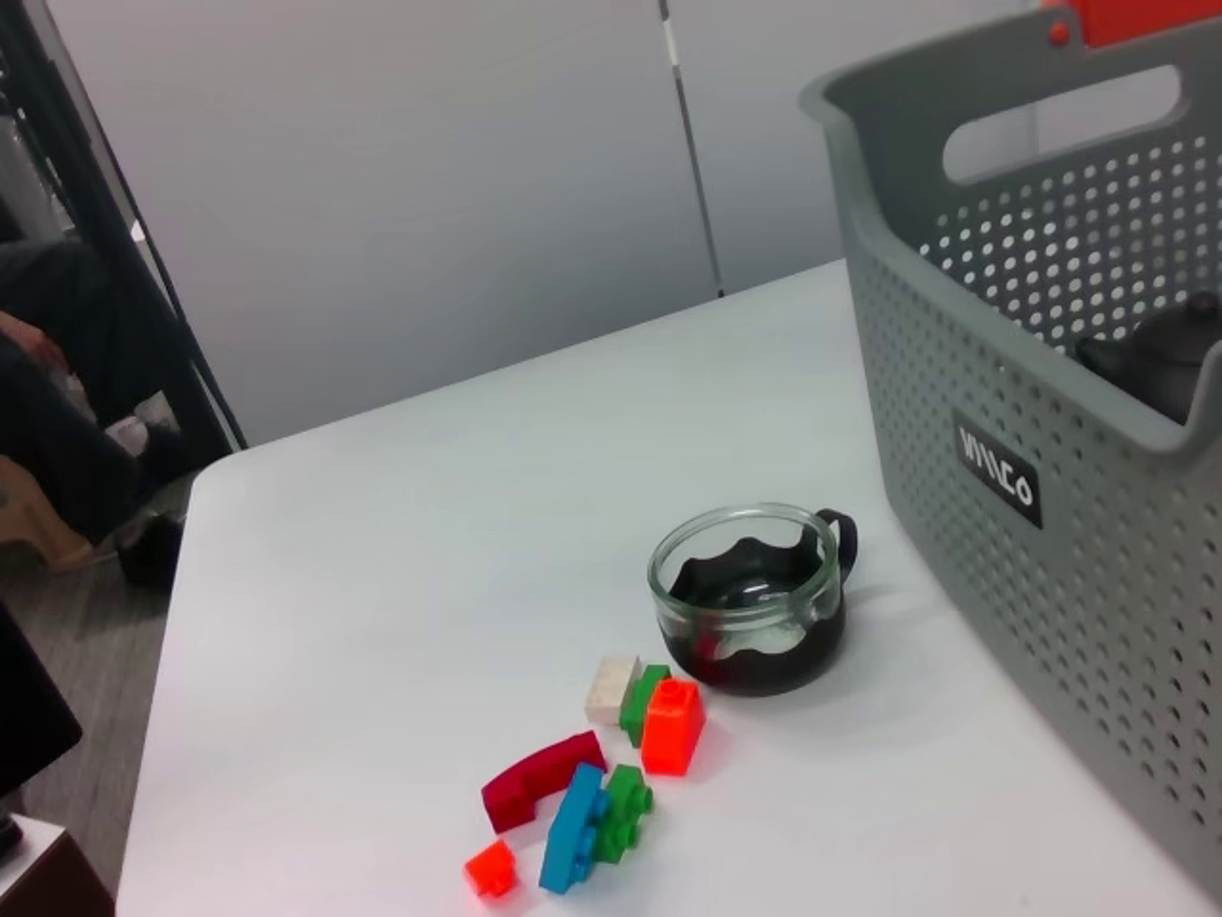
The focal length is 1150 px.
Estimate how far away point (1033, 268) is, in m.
0.534
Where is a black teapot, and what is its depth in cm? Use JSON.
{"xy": [1156, 363], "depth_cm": 50.2}
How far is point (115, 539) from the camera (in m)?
2.197
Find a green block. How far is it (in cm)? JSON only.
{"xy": [631, 793], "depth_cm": 40.9}
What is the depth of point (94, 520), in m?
2.143
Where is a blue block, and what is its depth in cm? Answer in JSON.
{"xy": [583, 807], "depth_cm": 39.1}
